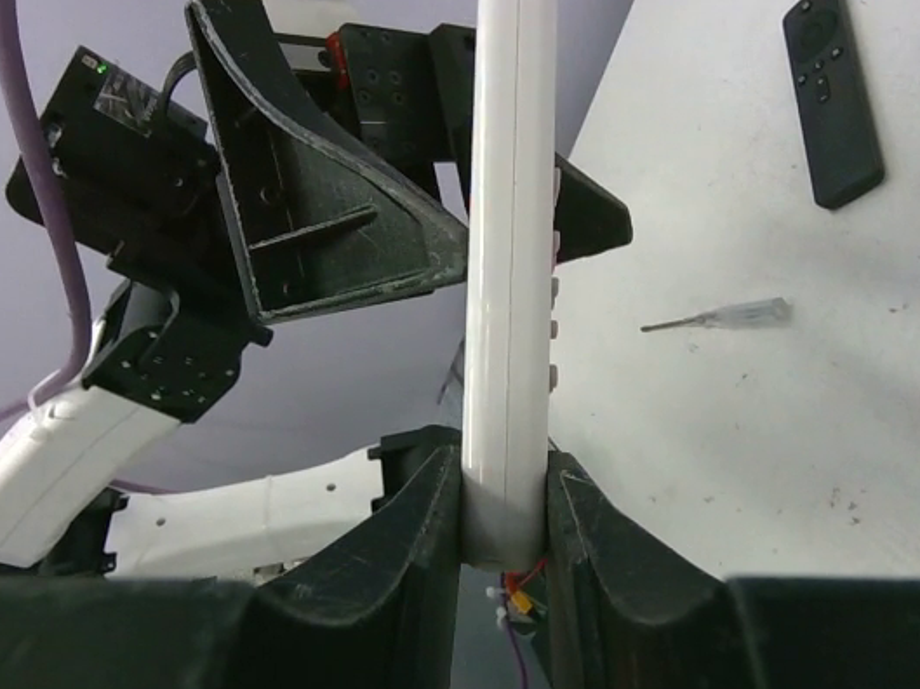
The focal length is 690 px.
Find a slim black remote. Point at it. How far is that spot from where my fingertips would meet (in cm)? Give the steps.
Where the fingertips would meet: at (502, 465), depth ~ 14.9 cm
Slim black remote: at (832, 91), depth ~ 39.3 cm
Forward = object depth - fingertip depth = 39.3 - 14.9 = 24.4 cm
Right of the fingertips ~ 18.6 cm
Down from the fingertips ~ -18.5 cm
Distance = sqrt(forward**2 + right**2 + down**2) = sqrt(24.4**2 + 18.6**2 + (-18.5)**2) = 35.8 cm
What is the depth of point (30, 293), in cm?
62.5
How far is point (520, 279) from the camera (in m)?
0.128
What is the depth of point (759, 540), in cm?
38.6
